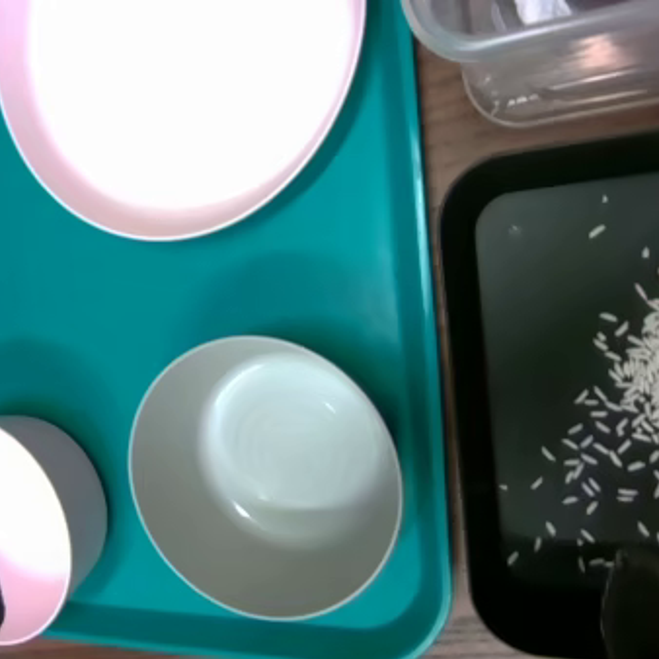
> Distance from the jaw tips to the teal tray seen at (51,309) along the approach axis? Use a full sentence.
Only counting the approach direction, the teal tray seen at (51,309) is forward of the fingertip plane by 25 cm.
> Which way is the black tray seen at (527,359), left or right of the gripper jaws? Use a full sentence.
With respect to the fingers, the black tray seen at (527,359) is located on the right.
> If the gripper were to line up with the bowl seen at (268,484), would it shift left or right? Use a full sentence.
The lateral correction needed for the bowl seen at (268,484) is to the left.
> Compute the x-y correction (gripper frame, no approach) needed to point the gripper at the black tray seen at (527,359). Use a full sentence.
To line the gripper up with the black tray seen at (527,359) in its own frame, it should move 9 cm to the right and 4 cm down.
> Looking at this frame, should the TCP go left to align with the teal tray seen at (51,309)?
yes
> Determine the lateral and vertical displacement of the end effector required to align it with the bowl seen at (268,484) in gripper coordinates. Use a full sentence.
To line the gripper up with the bowl seen at (268,484) in its own frame, it should move 2 cm to the left and 12 cm down.
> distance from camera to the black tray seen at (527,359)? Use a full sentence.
The camera is separated from the black tray seen at (527,359) by 26 cm.
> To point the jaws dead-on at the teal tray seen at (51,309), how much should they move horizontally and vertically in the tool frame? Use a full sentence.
Aligning the claw with the teal tray seen at (51,309) in the gripper's own frame takes 14 cm to the left and 5 cm down.
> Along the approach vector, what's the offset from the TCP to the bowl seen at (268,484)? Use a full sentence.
The approach-axis offset between the TCP and the bowl seen at (268,484) is 18 cm.
